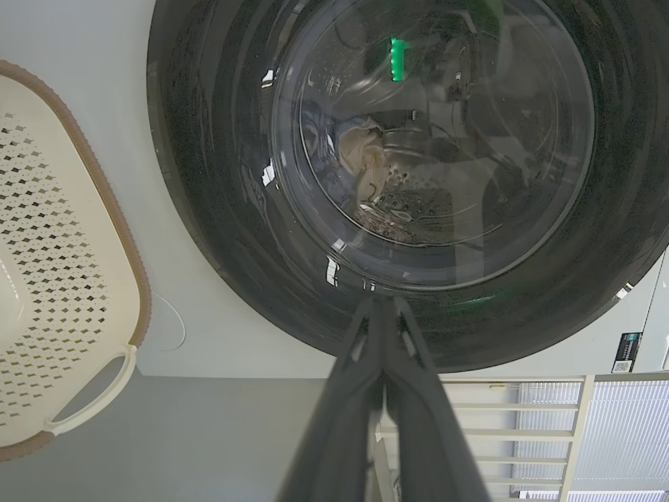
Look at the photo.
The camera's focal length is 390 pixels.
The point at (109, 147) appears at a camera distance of 16.1 inches.
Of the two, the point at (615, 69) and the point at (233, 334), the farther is the point at (233, 334).
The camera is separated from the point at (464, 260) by 15.8 inches.
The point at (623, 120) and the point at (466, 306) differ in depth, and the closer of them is the point at (623, 120).
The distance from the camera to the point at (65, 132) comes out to 15.1 inches.
